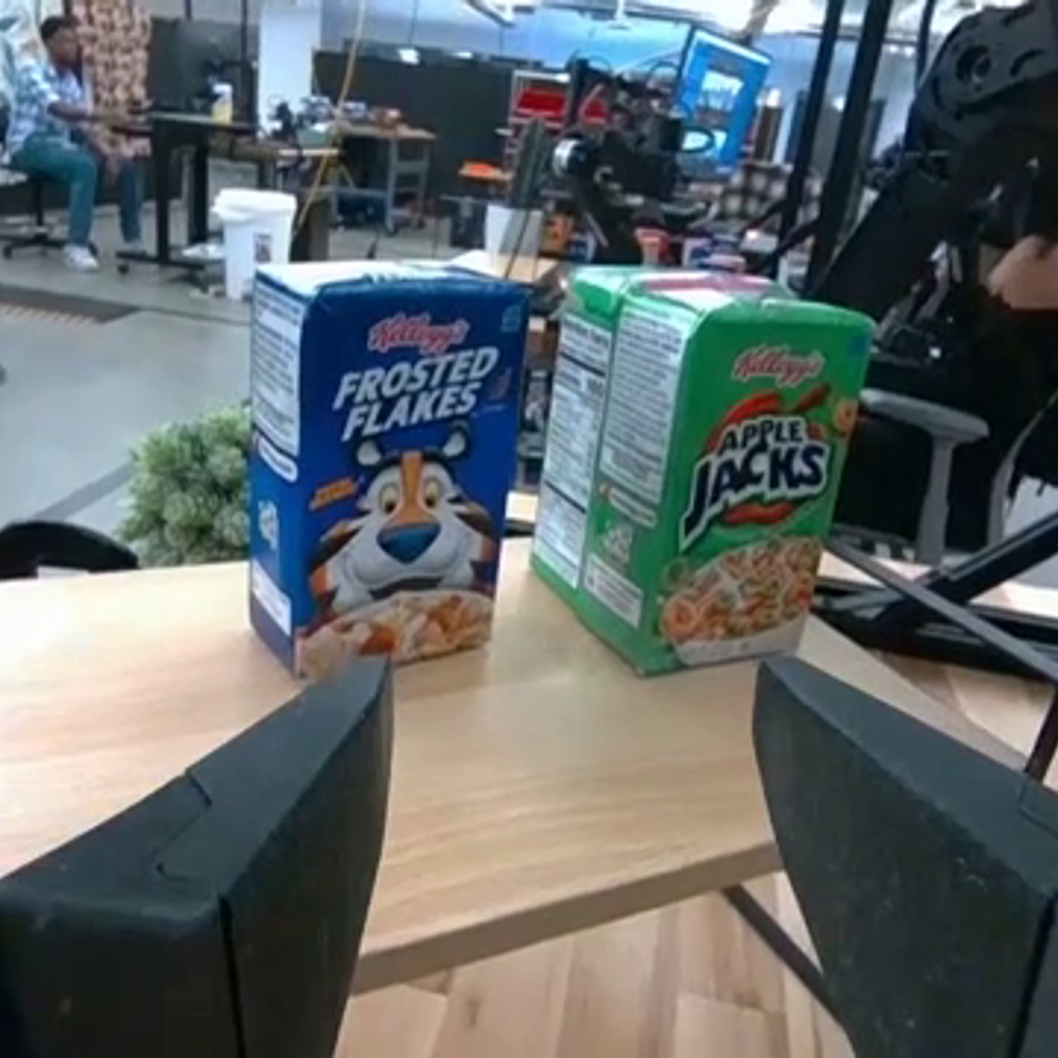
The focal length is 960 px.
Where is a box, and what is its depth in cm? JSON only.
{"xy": [386, 339], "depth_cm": 26.3}
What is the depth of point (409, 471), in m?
0.28
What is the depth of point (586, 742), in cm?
28.8
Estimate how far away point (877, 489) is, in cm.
190.3
